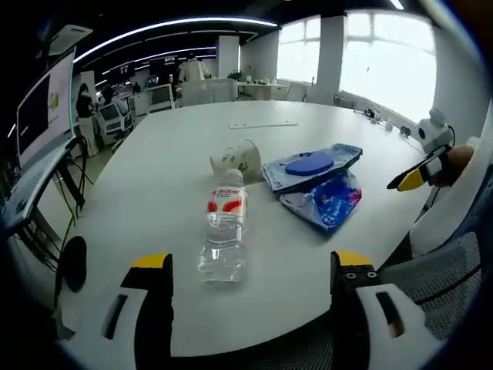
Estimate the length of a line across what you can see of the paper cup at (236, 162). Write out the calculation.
True size ≈ 9.1 cm
Opposite edges: (214, 172), (259, 153)
Size in the image = sqrt((259 - 214)^2 + (172 - 153)^2) = 49 px
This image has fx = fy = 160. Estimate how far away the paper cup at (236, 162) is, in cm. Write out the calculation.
Distance = focal length * true size / size in the image = 160 * 9.1 / 49 = 29.7 cm
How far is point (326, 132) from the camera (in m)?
0.60
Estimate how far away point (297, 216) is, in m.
0.25
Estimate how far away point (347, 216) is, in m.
0.25
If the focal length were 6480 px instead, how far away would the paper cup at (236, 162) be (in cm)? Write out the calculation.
Distance = focal length * true size / size in the image = 6480 * 9.1 / 49 = 1203.4 cm
